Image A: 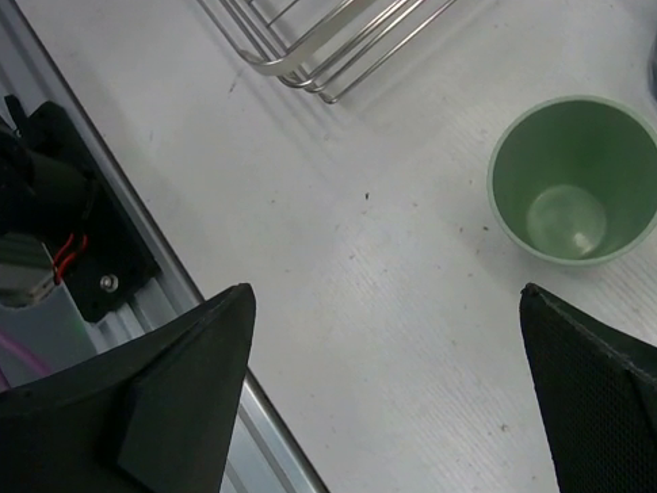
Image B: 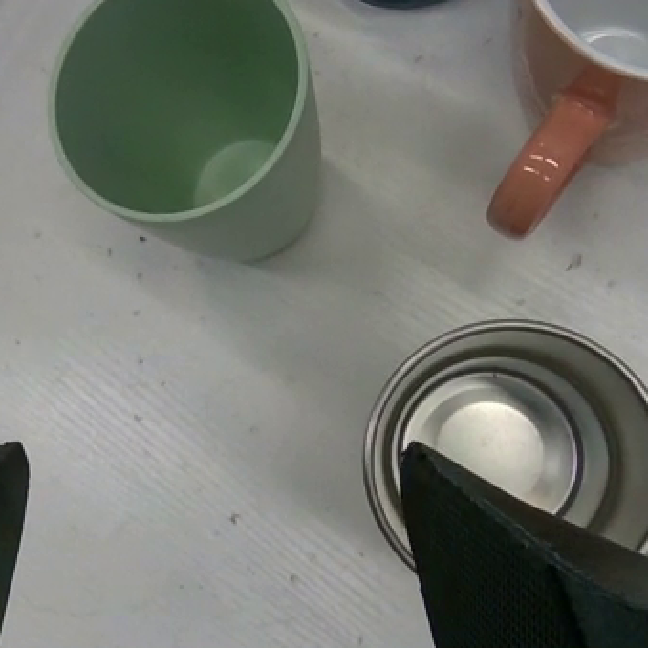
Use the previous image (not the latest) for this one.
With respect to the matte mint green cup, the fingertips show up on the left side of the frame.
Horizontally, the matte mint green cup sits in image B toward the left.
